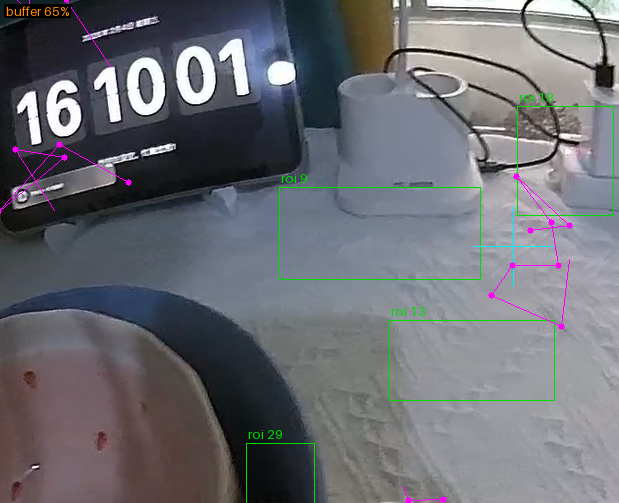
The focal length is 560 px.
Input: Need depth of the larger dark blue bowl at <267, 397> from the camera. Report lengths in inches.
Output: 5.1
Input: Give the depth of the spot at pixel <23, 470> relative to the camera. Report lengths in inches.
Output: 6.2
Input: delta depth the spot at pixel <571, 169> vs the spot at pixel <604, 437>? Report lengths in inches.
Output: 5.8
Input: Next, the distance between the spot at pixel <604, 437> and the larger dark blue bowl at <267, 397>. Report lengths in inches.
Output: 6.9
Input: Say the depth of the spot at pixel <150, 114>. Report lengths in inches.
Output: 15.8
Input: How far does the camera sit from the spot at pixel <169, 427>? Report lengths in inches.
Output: 5.5
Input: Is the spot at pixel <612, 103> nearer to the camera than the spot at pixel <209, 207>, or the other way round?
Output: spot at pixel <612, 103>
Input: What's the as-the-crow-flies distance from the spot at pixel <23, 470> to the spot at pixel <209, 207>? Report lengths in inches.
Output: 10.8
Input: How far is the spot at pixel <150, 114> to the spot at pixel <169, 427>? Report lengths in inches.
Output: 12.3
